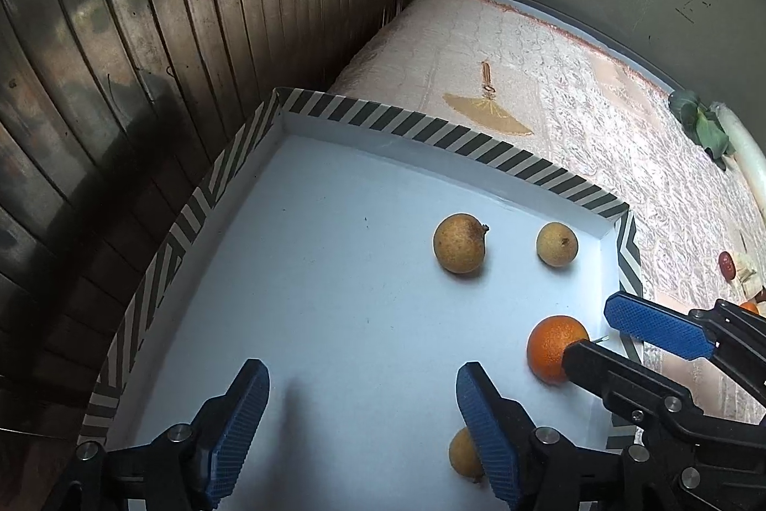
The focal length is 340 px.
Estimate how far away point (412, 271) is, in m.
0.167
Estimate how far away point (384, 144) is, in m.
0.185
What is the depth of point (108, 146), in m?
0.117
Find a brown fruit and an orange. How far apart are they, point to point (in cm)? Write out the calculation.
Brown fruit: pixel (459, 237), depth: about 14.7 cm
Orange: pixel (548, 339), depth: about 13.1 cm
Gap in the image plane: about 5.9 cm
Depth gap = 14.7 - 13.1 = 1.6 cm
Total distance = sqrt(gap in the image plane^2 + depth gap^2) = sqrt(5.9^2 + 1.6^2) = 6.1 cm
